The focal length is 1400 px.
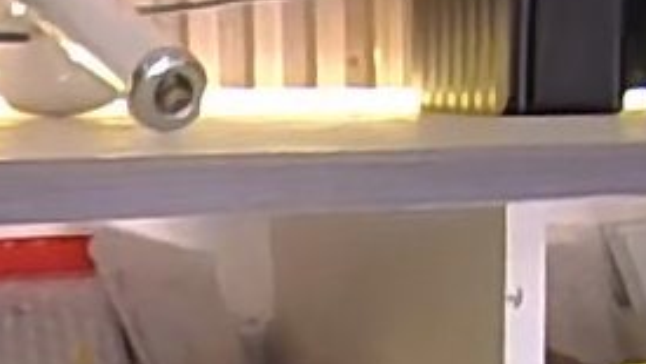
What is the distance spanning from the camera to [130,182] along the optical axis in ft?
1.353

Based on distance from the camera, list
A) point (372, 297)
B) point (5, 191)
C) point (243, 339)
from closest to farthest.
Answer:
point (5, 191) → point (372, 297) → point (243, 339)

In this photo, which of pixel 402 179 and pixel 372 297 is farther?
pixel 372 297

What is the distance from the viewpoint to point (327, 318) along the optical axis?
72.0cm

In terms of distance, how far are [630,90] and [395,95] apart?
0.601 ft

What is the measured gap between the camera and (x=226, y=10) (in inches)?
32.80

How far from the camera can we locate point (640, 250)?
2.751ft

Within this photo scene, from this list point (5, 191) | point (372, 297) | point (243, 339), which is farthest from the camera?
point (243, 339)

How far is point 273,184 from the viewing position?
0.419 metres

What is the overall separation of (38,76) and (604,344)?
0.377 meters

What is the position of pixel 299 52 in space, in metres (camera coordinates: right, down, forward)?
(-0.014, -0.078, 0.846)

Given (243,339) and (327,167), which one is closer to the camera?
(327,167)

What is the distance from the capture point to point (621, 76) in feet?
2.218

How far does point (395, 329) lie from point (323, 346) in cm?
9.5

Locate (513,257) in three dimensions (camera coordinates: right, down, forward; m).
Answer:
(0.072, 0.028, 0.526)

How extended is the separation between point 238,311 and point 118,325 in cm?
10.7

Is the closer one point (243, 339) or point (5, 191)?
point (5, 191)

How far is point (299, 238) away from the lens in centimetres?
75.4

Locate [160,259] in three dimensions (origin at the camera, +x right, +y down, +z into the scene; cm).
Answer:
(-8.6, 4.1, 75.9)

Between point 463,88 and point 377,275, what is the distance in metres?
0.109

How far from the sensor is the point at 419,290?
1.989ft

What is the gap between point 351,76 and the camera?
2.834ft

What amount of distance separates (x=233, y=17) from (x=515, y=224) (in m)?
0.352
